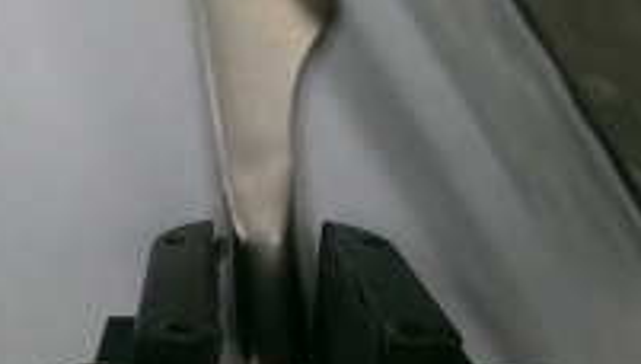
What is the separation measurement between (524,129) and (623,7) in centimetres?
2.7

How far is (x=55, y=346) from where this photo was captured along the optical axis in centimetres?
10.4

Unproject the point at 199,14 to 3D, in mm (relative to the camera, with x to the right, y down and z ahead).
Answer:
(-19, -26, 108)

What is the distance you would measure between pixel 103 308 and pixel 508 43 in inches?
3.01

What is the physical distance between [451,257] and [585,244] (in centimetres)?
2.2

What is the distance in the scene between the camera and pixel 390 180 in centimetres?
11.4

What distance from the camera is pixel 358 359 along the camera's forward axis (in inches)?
3.05

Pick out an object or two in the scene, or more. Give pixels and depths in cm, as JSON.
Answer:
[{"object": "long flat steel knife", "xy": [256, 84], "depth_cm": 11.0}]

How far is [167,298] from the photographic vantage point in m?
0.075

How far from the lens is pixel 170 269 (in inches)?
3.15

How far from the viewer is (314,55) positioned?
11.2cm

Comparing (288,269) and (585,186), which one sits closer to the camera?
(288,269)

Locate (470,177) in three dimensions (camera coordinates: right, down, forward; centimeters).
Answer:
(2.3, -0.1, 11.7)

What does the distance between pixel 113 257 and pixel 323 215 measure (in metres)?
0.034

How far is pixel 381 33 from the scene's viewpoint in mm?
113

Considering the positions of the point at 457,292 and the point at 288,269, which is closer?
the point at 288,269

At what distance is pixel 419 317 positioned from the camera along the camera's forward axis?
74 millimetres
